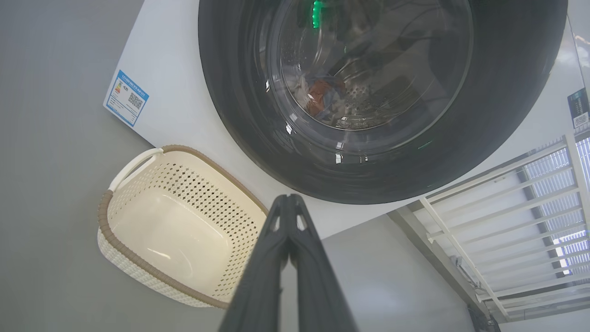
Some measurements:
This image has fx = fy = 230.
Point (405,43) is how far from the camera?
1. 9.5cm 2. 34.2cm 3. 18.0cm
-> 2
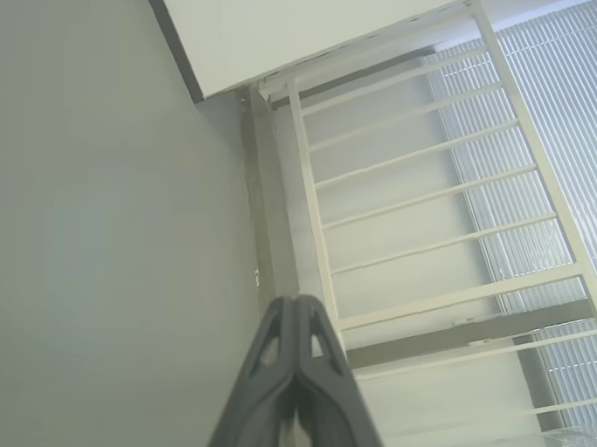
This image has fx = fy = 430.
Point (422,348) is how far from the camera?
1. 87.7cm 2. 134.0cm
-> 2
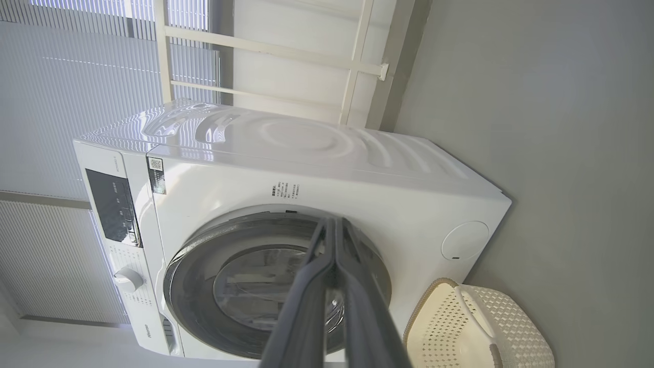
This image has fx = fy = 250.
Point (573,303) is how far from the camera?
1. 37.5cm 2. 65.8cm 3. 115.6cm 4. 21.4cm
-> 1
